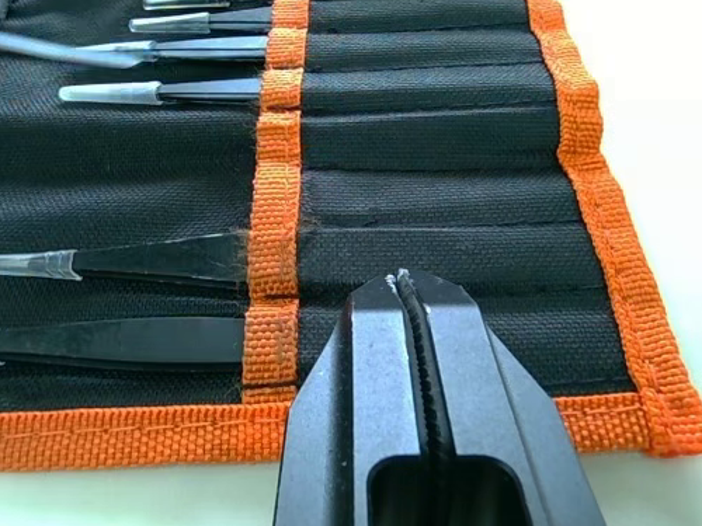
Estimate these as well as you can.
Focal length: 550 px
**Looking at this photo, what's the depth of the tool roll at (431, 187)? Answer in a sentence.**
In camera coordinates, the tool roll at (431, 187) has a depth of 12.2 centimeters.

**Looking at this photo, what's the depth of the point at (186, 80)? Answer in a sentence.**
In camera coordinates, the point at (186, 80) has a depth of 14.3 centimeters.

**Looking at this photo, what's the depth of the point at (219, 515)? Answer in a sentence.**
In camera coordinates, the point at (219, 515) has a depth of 9.4 centimeters.

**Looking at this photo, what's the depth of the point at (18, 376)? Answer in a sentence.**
In camera coordinates, the point at (18, 376) has a depth of 10.5 centimeters.

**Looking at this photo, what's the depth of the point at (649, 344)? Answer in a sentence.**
In camera coordinates, the point at (649, 344) has a depth of 10.1 centimeters.

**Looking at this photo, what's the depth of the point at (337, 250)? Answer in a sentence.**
In camera coordinates, the point at (337, 250) has a depth of 11.3 centimeters.

